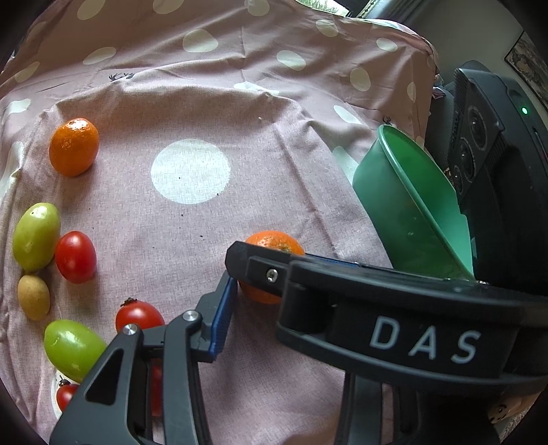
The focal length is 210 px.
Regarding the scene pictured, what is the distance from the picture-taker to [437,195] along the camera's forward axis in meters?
0.251

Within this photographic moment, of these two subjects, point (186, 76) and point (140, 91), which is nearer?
point (140, 91)

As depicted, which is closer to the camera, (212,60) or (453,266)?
(453,266)

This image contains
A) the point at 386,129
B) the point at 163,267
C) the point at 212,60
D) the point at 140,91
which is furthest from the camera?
the point at 212,60

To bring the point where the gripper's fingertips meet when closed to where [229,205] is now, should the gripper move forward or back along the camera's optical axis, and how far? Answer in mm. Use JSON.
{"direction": "forward", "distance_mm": 26}

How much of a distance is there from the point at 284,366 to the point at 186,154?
0.180m

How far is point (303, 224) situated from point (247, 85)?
9.45 inches

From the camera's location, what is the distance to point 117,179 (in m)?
0.126

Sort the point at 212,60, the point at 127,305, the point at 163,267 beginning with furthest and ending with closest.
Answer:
the point at 212,60
the point at 163,267
the point at 127,305

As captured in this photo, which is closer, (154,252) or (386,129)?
(154,252)

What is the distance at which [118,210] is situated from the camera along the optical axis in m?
0.117

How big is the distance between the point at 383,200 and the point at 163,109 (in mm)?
214

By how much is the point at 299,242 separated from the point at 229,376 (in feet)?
0.351

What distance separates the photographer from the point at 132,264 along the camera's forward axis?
0.107m

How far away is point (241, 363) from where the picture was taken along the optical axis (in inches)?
4.07

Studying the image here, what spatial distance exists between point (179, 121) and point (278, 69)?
0.278m

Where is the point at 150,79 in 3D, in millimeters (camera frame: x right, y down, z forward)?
(-139, -162, 162)

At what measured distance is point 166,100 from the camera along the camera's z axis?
6.10 inches

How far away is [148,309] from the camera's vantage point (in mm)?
84

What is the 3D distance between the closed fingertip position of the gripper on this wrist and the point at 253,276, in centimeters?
4.8

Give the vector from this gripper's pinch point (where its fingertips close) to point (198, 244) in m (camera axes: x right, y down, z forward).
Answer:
(-0.050, -0.021, 0.002)

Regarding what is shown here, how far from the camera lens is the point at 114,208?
0.116m

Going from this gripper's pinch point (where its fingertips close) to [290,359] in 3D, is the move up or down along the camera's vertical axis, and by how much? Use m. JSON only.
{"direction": "down", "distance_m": 0.051}

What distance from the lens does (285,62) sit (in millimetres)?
341

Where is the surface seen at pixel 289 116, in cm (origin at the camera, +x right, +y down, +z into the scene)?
(1.6, -12.1, 21.4)

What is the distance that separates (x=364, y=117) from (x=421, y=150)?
0.235m

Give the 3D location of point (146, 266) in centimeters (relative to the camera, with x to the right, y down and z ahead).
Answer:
(-7.9, 2.6, 11.1)
